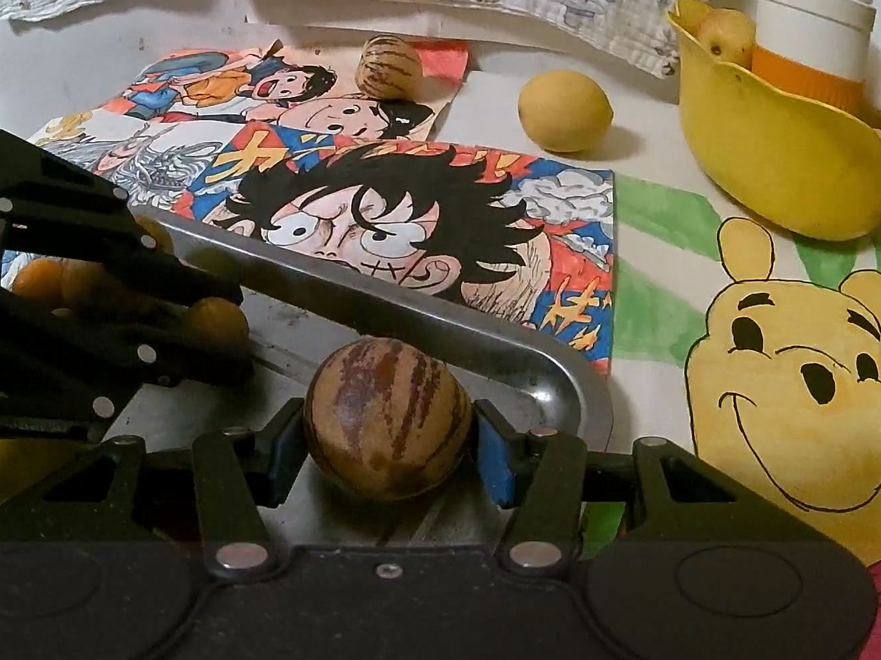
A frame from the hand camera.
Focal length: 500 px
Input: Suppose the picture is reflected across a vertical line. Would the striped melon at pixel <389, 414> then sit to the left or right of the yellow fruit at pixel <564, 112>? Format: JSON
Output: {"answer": "right"}
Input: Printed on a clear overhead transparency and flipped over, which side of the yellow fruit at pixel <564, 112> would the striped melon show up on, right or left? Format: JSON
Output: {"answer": "right"}
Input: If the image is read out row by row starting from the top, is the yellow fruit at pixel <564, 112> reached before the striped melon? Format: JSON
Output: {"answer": "yes"}
